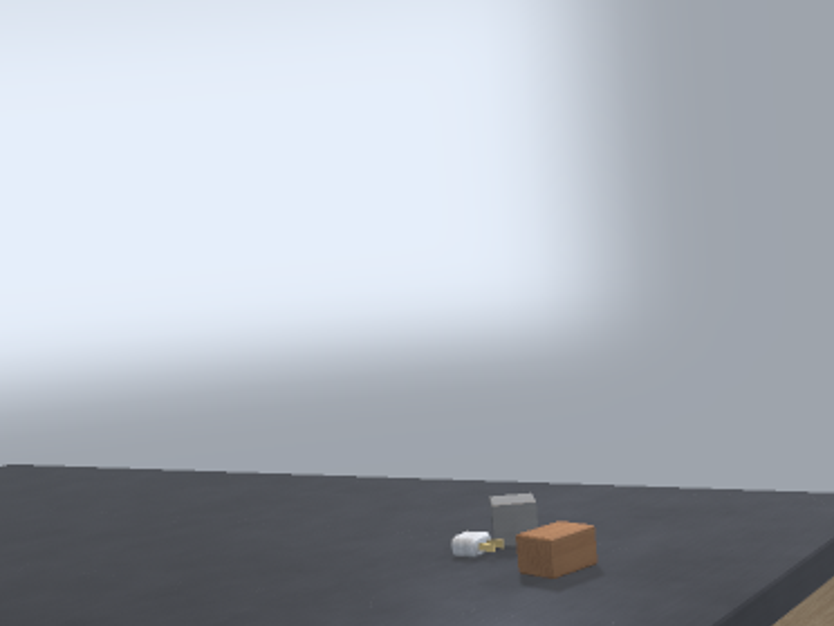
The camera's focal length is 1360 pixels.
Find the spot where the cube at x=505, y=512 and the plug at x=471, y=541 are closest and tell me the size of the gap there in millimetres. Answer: 6 millimeters
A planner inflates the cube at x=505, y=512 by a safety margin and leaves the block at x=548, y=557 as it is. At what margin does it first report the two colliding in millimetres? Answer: 56 millimeters
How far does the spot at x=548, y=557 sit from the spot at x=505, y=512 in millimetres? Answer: 115 millimeters
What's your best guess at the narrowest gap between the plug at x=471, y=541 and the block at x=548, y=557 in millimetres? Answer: 51 millimeters
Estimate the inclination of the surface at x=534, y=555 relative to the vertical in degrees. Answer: 0 deg
